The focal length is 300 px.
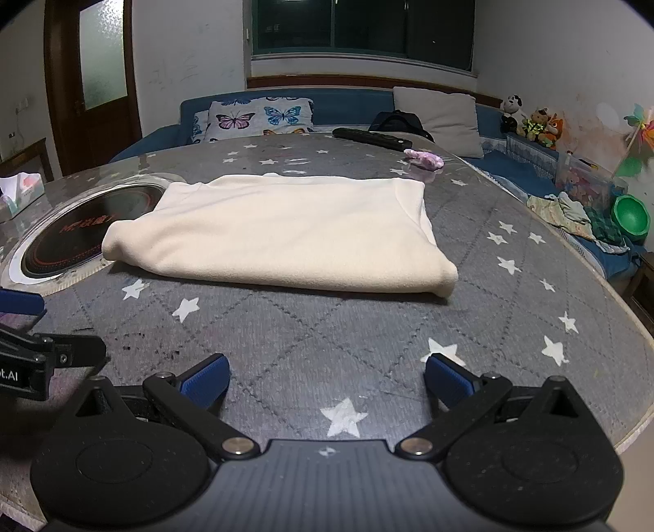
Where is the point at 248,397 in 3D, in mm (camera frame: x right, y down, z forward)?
(-39, 57, 140)

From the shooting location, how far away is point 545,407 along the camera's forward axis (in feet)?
0.203

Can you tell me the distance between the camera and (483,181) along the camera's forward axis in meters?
0.398

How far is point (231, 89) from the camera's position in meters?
1.618

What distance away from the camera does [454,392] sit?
0.330 ft

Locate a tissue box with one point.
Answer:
[21,192]

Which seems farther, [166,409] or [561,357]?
[561,357]

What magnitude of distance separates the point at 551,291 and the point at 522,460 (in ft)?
0.722

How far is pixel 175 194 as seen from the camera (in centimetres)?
27.8

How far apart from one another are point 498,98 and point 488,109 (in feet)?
1.495

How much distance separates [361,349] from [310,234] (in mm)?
95

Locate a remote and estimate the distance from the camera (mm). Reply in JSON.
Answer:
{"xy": [372, 138], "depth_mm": 516}

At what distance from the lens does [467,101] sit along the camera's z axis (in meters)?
1.621

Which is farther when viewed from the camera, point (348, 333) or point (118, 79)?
point (118, 79)

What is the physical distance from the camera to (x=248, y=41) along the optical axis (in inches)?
63.32

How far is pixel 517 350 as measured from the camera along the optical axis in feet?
0.526

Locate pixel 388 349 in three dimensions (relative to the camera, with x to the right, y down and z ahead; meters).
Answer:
(0.034, 0.037, 0.165)

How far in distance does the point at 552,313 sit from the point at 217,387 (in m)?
0.229

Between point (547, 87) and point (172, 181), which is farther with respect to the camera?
point (547, 87)
